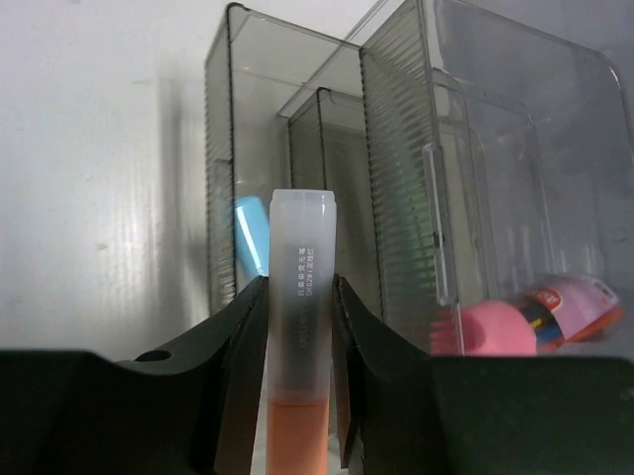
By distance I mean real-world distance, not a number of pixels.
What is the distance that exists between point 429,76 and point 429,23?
0.031 metres

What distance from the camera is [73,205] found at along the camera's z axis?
238mm

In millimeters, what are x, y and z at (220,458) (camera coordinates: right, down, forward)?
(-19, 41, 74)

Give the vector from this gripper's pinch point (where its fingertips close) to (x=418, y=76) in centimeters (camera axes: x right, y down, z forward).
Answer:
(5.5, -9.7, 3.8)

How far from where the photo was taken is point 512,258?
32.4cm

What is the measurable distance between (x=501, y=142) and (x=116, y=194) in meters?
0.310

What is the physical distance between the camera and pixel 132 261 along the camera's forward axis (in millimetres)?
249

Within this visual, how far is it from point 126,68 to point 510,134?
309 mm

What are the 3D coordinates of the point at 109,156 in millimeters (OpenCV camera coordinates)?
(-136, -57, 253)

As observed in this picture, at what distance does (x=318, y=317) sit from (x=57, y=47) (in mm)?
254

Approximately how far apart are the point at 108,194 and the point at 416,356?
237mm

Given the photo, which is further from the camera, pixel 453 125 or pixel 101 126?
pixel 453 125

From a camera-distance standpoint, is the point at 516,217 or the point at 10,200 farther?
the point at 516,217

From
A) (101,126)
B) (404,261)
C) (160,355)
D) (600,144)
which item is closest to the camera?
(160,355)

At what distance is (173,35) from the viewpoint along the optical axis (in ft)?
0.943

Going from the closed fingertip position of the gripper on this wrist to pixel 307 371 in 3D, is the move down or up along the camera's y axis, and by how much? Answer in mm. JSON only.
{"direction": "down", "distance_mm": 27}

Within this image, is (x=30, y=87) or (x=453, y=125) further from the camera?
(x=453, y=125)

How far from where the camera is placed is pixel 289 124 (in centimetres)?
31.3

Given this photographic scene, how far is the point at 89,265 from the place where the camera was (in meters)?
0.237

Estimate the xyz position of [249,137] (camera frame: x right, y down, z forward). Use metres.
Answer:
(-0.053, -0.083, 0.303)

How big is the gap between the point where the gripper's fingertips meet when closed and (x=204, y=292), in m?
0.141

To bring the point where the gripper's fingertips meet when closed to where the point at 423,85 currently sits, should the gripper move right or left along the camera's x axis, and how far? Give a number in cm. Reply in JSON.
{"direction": "right", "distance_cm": 5.7}

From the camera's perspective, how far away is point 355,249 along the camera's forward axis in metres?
0.321

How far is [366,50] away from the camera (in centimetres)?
22.5

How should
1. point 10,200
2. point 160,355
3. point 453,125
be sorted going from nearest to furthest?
1. point 160,355
2. point 10,200
3. point 453,125

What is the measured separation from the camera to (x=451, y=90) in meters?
0.297

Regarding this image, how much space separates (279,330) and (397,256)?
92 mm
